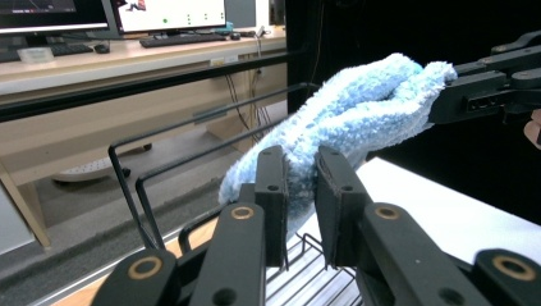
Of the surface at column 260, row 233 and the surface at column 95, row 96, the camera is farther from the surface at column 95, row 96.
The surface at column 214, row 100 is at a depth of 154.8 cm.
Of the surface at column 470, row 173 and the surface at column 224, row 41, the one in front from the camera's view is the surface at column 470, row 173.
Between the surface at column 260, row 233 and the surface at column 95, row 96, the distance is 96.8 cm.
